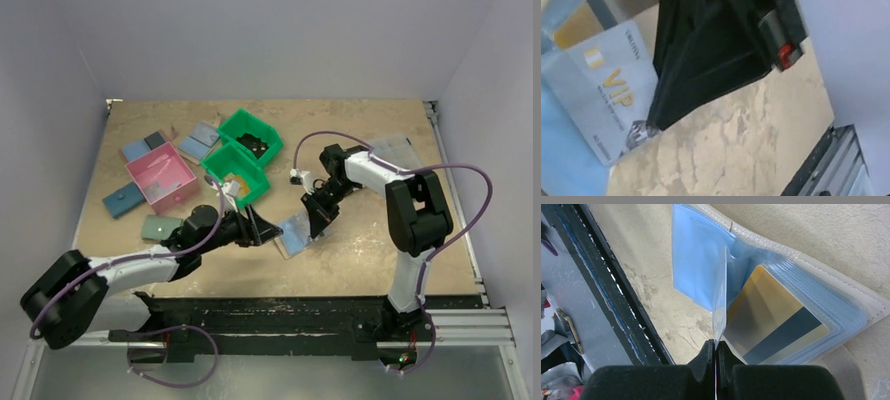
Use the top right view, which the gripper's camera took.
Width of the pale VIP card near (593, 88) please. About 5.4 cm
So how far away from us is the pale VIP card near (593, 88) in this picture? About 22.7 cm
